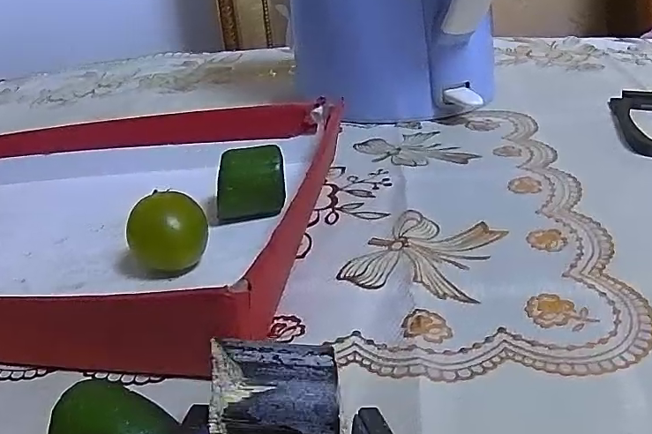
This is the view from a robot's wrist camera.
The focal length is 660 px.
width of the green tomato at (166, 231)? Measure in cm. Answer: approx. 3.4 centimeters
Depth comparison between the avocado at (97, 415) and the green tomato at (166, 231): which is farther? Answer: the green tomato
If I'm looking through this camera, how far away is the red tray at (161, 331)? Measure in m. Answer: approx. 0.209 meters
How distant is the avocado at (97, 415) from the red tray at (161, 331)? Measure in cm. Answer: approx. 5.7 centimeters
